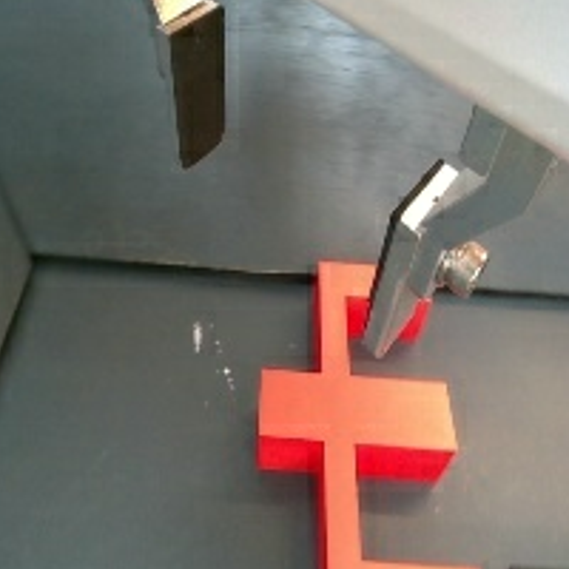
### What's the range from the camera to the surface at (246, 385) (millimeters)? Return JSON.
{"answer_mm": 270}

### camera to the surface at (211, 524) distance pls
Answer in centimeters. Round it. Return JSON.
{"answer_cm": 23}

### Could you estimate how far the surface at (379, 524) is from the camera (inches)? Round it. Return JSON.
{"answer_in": 9}

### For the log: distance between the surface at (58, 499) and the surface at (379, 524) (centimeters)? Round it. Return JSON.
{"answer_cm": 17}

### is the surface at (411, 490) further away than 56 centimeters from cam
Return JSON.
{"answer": false}

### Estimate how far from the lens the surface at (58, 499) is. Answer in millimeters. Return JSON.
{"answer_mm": 225}

